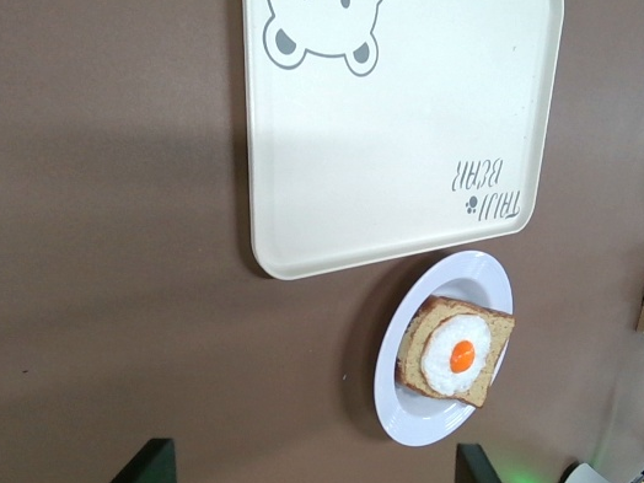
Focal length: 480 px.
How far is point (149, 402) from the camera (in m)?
0.342
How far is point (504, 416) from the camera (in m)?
0.698
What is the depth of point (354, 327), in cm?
45.4
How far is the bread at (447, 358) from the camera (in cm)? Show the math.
Actual span ≈ 10.8 cm
Edges: (433, 397), (469, 303)
Span in pixels = sqrt((469 - 433)^2 + (397 - 303)^2) = 101 px
Depth = focal length * actual span / span in pixels = 480 * 10.8 / 101 = 51.3 cm
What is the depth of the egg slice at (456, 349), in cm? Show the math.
Actual span ≈ 9.1 cm
Edges: (436, 391), (474, 314)
Span in pixels = sqrt((474 - 436)^2 + (391 - 314)^2) = 86 px
Depth = focal length * actual span / span in pixels = 480 * 9.1 / 86 = 50.8 cm
